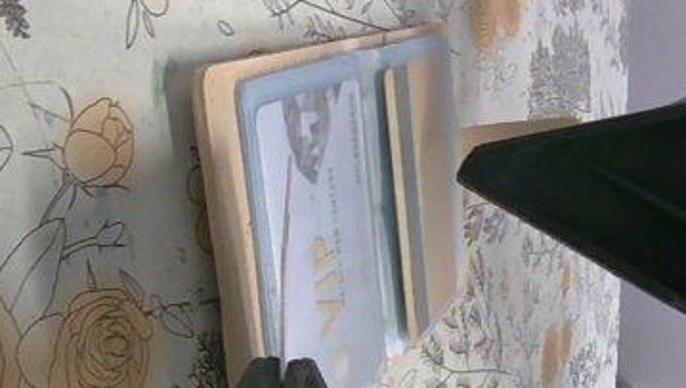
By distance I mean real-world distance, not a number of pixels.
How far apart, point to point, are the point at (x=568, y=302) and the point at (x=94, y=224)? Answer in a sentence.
It's about 40.7 cm.
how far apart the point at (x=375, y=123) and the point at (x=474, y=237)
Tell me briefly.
12.6 cm
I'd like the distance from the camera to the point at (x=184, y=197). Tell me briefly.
Roughly 17.6 cm from the viewpoint.
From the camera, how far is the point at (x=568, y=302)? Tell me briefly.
Depth: 51.0 cm.
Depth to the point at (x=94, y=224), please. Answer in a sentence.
The point at (x=94, y=224) sits about 15.2 cm away.
